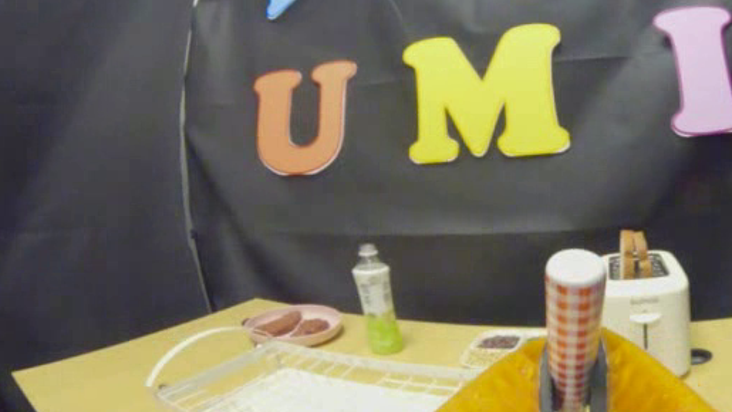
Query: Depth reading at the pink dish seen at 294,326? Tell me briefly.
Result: The depth is 37.3 inches.
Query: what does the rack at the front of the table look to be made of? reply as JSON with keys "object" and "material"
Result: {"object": "rack", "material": "white coated wire"}
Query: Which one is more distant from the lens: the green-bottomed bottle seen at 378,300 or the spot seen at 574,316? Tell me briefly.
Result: It's the green-bottomed bottle.
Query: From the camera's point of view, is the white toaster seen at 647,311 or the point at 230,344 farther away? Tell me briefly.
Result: The more distant is the point at 230,344.
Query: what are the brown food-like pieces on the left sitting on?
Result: a pink plate
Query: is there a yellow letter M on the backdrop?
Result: yes, there is
